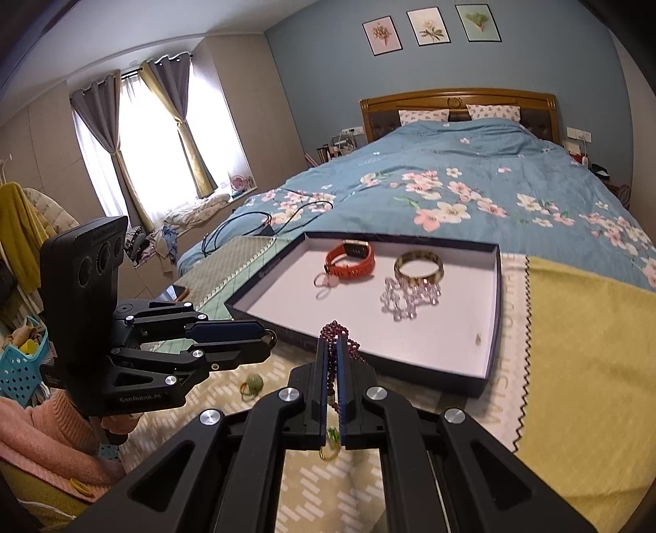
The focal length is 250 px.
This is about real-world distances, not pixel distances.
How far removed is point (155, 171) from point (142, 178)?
15.6cm

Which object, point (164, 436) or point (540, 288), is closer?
point (164, 436)

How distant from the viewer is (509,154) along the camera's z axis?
1.02m

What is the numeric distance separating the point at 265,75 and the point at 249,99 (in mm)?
433

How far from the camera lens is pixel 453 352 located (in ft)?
0.65

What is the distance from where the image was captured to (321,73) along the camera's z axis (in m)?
1.96

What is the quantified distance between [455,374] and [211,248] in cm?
99.7

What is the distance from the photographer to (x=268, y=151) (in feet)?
7.86

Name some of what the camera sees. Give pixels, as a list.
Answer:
- green stone ring (252,386)

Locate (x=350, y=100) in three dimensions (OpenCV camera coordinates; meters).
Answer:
(0.215, -1.847, 2.038)

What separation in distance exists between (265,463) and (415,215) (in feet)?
1.85

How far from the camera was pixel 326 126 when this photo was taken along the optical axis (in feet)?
7.83

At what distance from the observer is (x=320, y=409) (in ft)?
0.24

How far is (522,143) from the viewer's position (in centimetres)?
103.9

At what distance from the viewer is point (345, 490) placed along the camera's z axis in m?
0.13

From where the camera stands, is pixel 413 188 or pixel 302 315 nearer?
pixel 302 315

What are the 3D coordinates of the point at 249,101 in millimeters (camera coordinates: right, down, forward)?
(-839, -1907, 2028)

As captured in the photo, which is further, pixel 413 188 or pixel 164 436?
pixel 413 188
